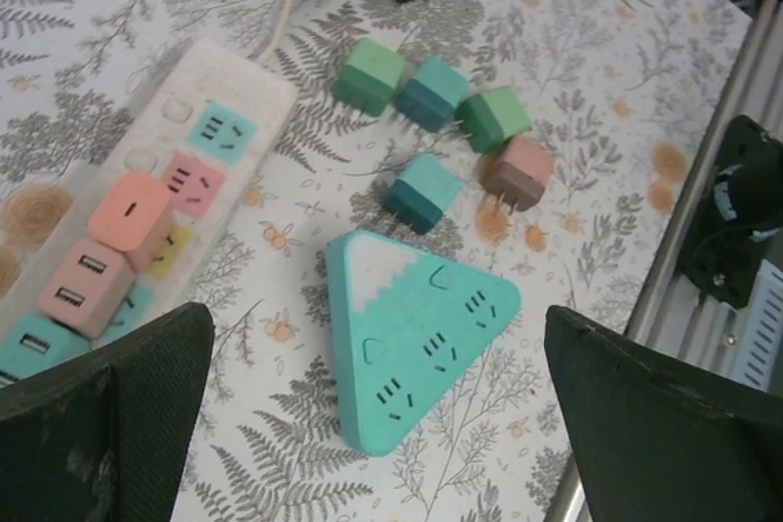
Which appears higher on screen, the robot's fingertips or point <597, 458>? the robot's fingertips
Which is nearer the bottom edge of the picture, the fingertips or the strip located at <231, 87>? the fingertips
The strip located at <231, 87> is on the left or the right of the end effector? left
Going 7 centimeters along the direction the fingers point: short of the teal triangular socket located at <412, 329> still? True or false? true
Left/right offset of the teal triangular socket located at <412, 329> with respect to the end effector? 2.3 centimeters to the right
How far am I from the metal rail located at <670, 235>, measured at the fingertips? 41.6 centimeters
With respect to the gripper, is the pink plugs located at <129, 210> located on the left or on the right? left
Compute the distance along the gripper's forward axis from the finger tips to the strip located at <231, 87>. 22.7 centimeters
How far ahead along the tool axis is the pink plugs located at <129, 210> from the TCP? 10.7 centimeters
